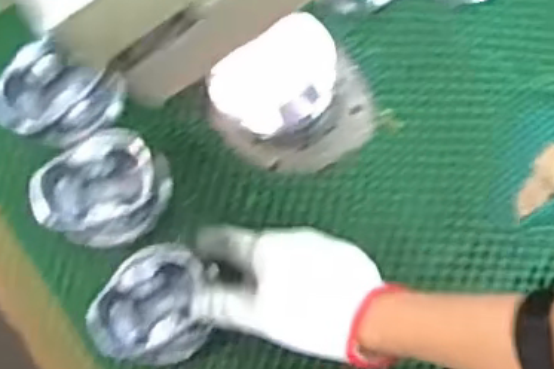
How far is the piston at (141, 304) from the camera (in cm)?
58.7
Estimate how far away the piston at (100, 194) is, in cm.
60.3
